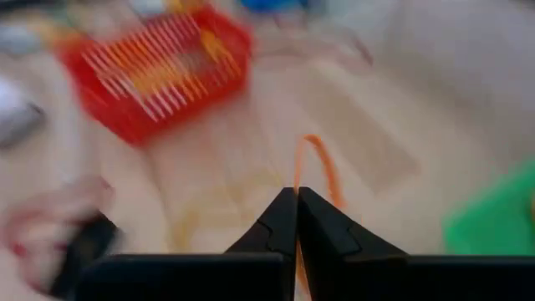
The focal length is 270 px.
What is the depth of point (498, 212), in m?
0.180
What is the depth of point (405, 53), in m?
0.305
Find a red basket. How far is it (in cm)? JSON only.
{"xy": [151, 75], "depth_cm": 30.1}
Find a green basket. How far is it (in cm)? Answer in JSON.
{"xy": [489, 230], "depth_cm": 17.3}
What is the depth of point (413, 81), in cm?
27.3
